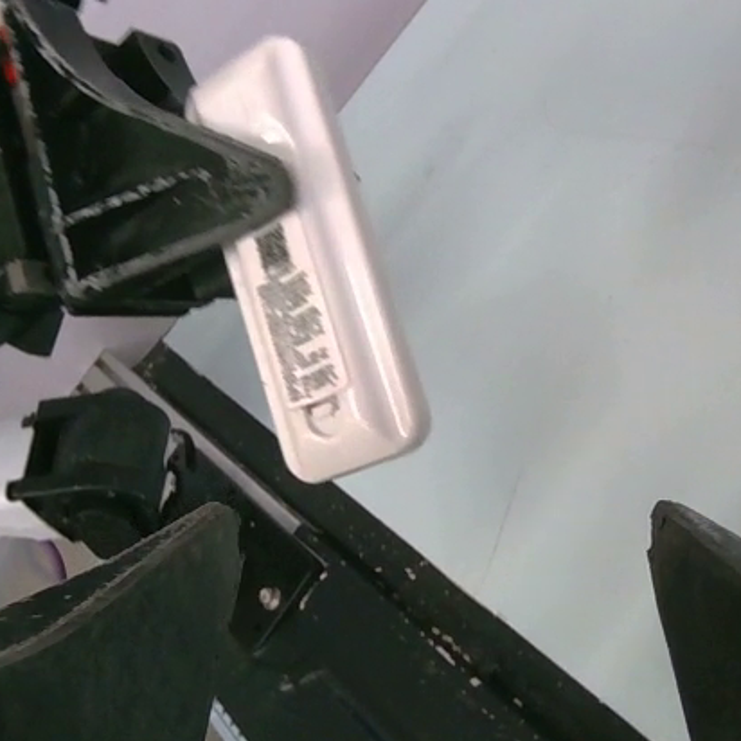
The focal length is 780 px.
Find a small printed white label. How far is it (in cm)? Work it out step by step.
Position in the image: (290, 297)
Edge pixels: (265, 230), (319, 402)
Apparent size = sqrt((319 - 265)^2 + (402 - 230)^2) = 180 px
Physical size: about 5.3 cm
Distance = focal length * physical size / apparent size = 780 * 5.3 / 180 = 23.0 cm
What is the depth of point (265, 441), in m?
0.58
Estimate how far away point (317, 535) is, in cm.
50.9
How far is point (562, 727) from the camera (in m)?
0.37
